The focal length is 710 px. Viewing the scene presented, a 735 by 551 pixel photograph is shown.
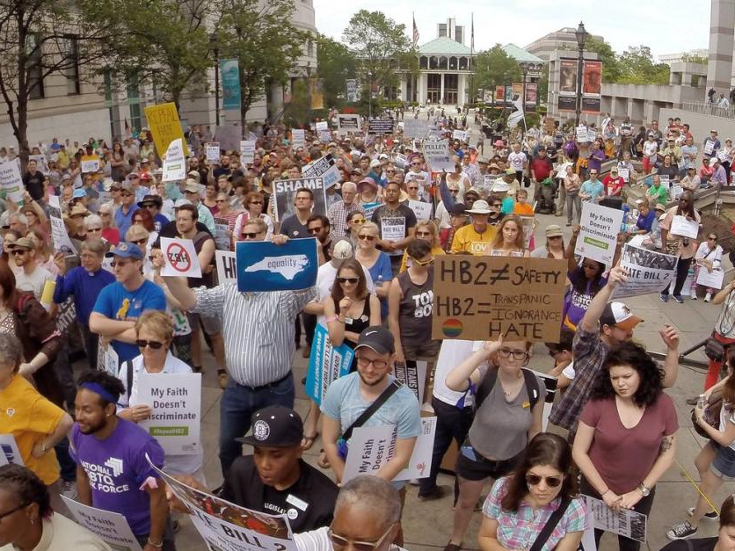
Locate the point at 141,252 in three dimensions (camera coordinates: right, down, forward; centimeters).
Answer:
(-173, -18, 548)

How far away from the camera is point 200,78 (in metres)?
26.1

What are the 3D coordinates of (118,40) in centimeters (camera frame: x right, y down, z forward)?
(-686, -647, 1968)

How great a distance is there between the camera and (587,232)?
739 cm

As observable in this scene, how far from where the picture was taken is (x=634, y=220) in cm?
1561

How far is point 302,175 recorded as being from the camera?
12.1 meters

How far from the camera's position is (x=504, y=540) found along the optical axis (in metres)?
3.50

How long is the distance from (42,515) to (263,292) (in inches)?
83.6

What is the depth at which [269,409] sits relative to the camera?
3.28m

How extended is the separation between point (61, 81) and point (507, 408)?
29707mm

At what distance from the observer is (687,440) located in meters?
6.81

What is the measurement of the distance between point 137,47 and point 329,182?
1156cm

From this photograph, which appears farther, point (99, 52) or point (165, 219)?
point (99, 52)

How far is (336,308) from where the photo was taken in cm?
549

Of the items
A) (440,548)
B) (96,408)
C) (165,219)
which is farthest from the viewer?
(165,219)

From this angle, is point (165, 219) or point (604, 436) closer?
point (604, 436)

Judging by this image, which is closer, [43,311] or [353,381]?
[353,381]

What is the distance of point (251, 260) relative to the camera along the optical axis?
4748 millimetres

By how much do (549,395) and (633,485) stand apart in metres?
1.32

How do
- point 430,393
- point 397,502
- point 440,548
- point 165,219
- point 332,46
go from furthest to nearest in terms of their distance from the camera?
point 332,46, point 165,219, point 430,393, point 440,548, point 397,502

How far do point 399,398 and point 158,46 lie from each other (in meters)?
20.4

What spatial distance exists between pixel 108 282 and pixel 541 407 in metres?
3.79

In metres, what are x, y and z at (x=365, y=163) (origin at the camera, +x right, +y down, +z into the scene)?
(-0.05, -2.53, 16.20)
